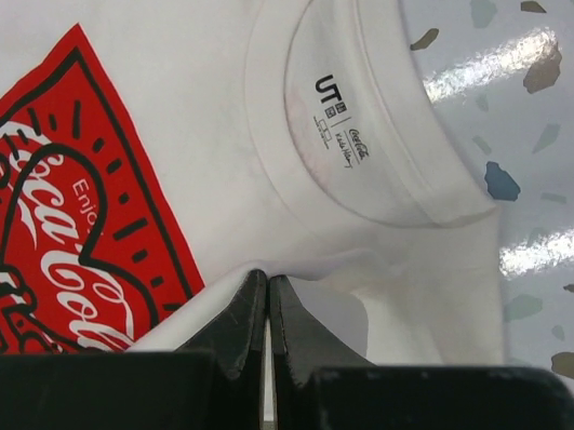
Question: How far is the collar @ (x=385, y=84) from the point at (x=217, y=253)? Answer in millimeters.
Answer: 140 mm

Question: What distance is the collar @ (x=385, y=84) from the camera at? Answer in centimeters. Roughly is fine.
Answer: 22 cm

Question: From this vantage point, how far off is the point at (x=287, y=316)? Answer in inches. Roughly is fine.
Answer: 4 in

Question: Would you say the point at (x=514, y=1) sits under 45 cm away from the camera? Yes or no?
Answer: Yes

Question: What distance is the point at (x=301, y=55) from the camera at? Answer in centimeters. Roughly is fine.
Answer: 23 cm

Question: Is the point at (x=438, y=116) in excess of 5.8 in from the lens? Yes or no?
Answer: Yes

